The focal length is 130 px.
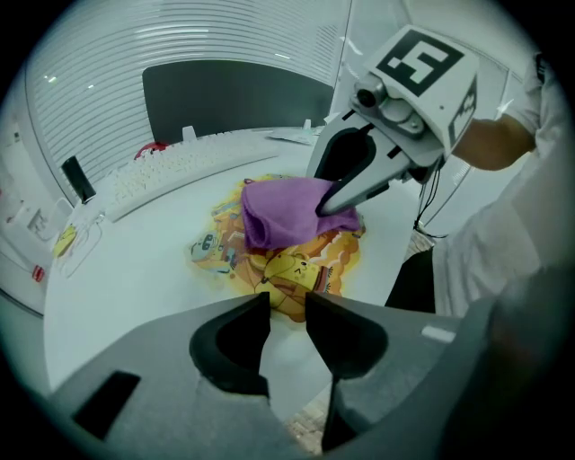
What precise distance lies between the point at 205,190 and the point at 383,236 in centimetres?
27.8

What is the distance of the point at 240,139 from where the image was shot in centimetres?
28.0

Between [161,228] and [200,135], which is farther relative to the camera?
[200,135]

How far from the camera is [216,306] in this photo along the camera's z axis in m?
0.06

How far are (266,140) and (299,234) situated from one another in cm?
38.3

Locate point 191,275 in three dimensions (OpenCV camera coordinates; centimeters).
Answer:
(-9.0, 4.4, 10.8)

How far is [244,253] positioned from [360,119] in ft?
0.60

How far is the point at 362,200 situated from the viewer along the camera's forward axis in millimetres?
130

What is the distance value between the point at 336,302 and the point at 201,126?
0.52 meters

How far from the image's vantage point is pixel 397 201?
253 mm

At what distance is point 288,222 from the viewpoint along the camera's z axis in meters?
0.13

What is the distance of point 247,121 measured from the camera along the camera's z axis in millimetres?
399

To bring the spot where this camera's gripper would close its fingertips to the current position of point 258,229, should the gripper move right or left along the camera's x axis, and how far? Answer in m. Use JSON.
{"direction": "left", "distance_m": 0.035}

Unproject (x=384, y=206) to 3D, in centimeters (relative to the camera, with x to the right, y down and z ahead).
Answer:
(18.8, -4.4, 22.9)

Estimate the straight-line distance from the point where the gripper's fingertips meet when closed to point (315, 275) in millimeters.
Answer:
27

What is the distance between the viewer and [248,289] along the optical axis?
0.360 feet

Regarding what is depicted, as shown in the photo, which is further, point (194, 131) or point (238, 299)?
point (194, 131)

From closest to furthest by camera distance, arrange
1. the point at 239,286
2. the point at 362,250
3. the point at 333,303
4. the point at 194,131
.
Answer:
1. the point at 333,303
2. the point at 239,286
3. the point at 362,250
4. the point at 194,131

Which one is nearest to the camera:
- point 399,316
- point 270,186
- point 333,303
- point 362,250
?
point 399,316

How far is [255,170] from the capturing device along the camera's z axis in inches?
9.68

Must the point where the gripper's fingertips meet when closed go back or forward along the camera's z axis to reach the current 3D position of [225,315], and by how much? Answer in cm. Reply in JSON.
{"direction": "back", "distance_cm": 5.6}

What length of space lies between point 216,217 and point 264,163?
0.17m

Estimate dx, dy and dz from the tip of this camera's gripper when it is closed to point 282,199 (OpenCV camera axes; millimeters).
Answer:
(-13, -82, 18)

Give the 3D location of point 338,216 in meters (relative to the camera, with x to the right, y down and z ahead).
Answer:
(0.060, -0.015, 0.157)

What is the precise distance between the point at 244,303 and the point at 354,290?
10.5 cm

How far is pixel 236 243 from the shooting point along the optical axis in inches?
5.45
